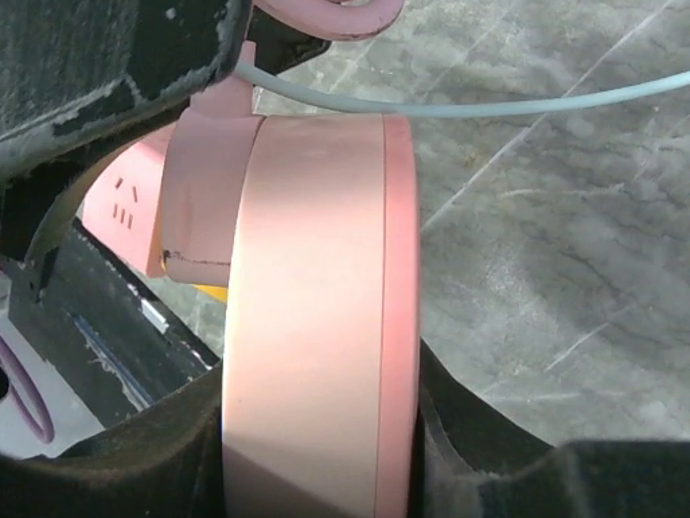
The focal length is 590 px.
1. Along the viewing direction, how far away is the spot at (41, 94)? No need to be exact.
7 cm.
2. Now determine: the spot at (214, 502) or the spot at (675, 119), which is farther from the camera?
The spot at (675, 119).
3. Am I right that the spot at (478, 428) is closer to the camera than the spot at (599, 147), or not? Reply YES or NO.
YES.
